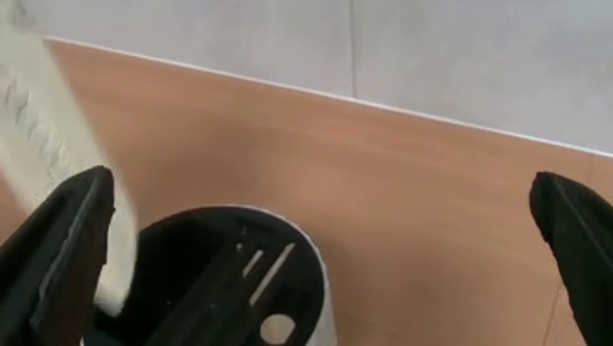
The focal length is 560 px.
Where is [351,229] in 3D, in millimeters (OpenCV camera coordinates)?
(51, 65, 643)

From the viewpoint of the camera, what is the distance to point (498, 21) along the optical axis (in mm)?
645

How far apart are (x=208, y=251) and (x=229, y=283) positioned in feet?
0.11

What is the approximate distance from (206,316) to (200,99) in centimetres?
59.9

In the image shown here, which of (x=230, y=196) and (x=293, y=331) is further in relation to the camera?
(x=230, y=196)

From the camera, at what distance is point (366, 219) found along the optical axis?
0.65m

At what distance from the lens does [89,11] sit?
96.8cm

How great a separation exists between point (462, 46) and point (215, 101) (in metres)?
0.38

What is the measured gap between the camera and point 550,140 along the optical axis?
70.3 centimetres

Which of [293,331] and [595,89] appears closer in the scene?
[293,331]

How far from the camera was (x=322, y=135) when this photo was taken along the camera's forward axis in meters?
0.78

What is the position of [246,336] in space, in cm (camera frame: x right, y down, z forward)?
(-3.4, 9.1, 30.7)

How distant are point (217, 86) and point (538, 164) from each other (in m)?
0.48

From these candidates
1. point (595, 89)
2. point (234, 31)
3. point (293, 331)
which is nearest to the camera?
point (293, 331)

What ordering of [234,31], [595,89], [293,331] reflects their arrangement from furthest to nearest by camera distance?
[234,31], [595,89], [293,331]

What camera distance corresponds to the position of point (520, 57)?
0.66 meters

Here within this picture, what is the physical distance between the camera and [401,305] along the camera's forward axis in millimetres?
554

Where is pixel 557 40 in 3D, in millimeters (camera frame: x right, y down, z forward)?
(273, -144, 626)

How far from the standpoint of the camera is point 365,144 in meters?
0.76

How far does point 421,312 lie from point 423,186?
18.4 cm

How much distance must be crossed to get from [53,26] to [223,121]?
452 mm

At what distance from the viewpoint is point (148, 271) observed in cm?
34.9
